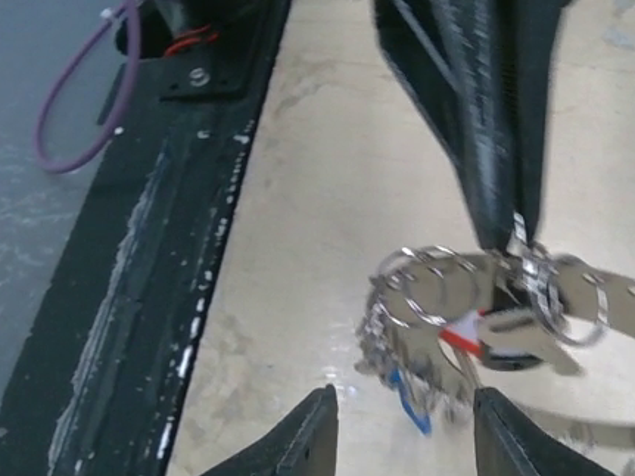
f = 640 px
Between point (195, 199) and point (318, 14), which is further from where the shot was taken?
point (318, 14)

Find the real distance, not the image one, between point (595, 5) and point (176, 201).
32.4 centimeters

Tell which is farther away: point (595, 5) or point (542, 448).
point (595, 5)

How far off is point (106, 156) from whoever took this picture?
49.3 centimeters

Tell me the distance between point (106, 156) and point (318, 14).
19.7 centimeters

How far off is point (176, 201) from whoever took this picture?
45.1 centimeters

